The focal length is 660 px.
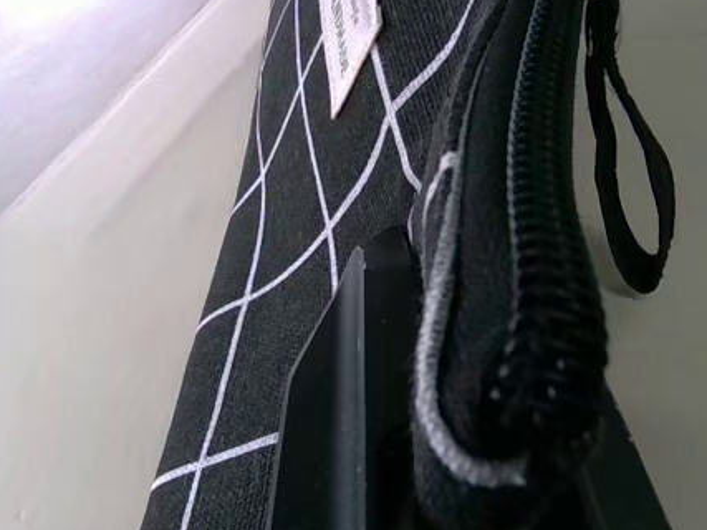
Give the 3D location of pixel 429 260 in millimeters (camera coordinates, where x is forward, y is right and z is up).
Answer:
(64, 7, 0)

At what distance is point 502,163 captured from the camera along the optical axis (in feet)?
0.21

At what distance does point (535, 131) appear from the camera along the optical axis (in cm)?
6.4

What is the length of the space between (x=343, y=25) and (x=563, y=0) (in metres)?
0.06

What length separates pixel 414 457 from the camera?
5.9cm

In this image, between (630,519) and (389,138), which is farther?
(389,138)

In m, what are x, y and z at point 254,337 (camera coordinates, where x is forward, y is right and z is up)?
(0.122, -0.018, -0.013)

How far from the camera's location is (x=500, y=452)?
0.175 ft

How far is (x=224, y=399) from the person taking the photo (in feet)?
0.39

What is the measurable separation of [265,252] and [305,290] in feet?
0.07

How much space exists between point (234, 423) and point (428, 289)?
6.2 cm

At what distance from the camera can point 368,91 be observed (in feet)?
0.38

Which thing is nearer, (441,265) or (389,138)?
(441,265)

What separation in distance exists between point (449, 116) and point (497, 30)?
0.01 meters

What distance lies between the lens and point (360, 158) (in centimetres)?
11.5

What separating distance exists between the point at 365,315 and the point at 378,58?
0.205 feet

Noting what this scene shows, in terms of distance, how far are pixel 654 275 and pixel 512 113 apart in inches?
2.42

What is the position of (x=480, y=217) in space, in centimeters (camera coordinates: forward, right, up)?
(6.1, 1.2, 0.4)

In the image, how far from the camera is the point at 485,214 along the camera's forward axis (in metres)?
0.06

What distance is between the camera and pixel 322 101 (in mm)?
134

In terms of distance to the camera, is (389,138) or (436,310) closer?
(436,310)
